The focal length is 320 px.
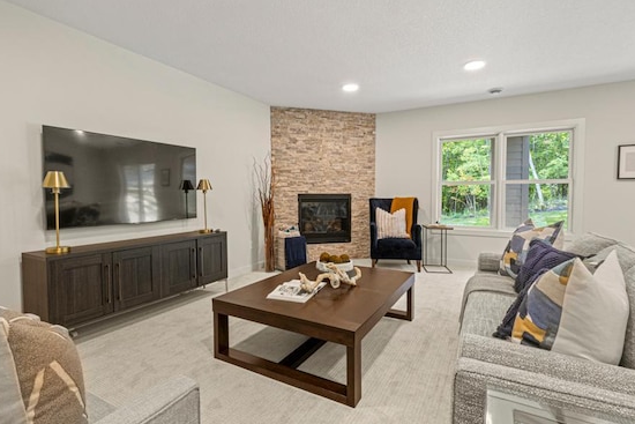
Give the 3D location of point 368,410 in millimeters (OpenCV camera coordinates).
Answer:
(266, 1026, 1659)

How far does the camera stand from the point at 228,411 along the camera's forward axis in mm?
1656

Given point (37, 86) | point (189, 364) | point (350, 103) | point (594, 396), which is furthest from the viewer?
point (350, 103)

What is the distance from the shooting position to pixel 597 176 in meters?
4.12

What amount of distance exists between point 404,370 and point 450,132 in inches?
155

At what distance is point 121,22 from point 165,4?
540mm

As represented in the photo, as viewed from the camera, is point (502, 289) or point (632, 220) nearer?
point (502, 289)

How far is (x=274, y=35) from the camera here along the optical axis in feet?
8.97

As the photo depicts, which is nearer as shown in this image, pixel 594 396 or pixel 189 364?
pixel 594 396

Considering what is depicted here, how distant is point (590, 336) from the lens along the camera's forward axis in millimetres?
1050

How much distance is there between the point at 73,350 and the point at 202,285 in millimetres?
2706

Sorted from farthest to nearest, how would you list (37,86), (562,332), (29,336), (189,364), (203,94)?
(203,94) > (37,86) > (189,364) > (562,332) > (29,336)

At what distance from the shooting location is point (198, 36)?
2.77 metres

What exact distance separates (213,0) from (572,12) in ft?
8.71

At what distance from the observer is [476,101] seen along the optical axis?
4697 mm

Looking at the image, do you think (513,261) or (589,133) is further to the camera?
(589,133)

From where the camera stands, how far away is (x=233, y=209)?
4.34m

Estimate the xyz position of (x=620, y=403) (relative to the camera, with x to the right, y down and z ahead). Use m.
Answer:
(0.74, 0.47, 0.79)

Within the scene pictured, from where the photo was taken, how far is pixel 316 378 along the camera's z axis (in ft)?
6.18

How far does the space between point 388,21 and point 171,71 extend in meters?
2.35

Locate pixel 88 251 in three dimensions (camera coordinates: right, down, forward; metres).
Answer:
(-1.76, 0.30, 2.44)

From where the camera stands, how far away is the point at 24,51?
94.5 inches

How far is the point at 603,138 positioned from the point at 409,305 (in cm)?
360
